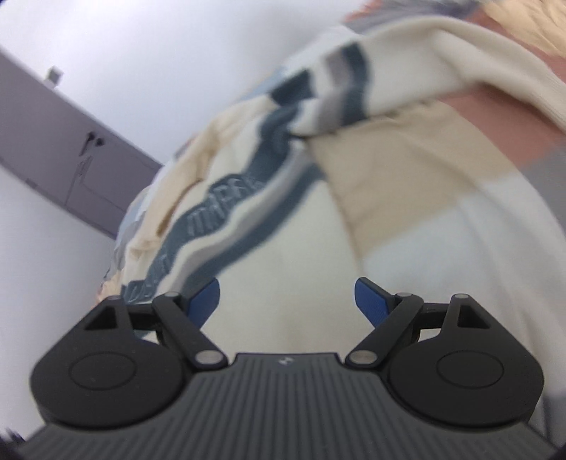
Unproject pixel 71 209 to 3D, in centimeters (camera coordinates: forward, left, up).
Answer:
(144.4, 157.4, 6.6)

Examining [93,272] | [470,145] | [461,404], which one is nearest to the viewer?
[461,404]

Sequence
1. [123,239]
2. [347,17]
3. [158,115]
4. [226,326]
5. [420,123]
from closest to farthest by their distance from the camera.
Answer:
[420,123] < [226,326] < [347,17] < [123,239] < [158,115]

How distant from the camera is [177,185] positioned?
451 mm

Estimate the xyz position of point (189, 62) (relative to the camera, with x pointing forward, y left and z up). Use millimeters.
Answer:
(942, 425, 676)

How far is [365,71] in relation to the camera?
31.3 cm

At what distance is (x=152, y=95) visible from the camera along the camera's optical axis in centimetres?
102.4

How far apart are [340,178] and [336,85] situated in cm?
16.0

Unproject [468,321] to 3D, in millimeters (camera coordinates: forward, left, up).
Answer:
(71, -63, -36)

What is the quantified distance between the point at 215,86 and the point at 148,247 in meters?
0.878

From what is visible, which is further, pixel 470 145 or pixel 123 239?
pixel 123 239

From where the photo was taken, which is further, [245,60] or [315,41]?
[245,60]

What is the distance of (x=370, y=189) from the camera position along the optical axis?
9.81 inches

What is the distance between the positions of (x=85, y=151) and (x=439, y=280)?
5.442 feet

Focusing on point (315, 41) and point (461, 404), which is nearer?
point (461, 404)

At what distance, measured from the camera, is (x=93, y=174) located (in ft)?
4.180

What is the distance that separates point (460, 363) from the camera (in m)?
0.047

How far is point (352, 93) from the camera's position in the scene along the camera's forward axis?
303mm

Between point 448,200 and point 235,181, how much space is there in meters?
0.289

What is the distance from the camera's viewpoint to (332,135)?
324mm

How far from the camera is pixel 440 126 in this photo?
0.720 feet

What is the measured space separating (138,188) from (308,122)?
56.41 inches
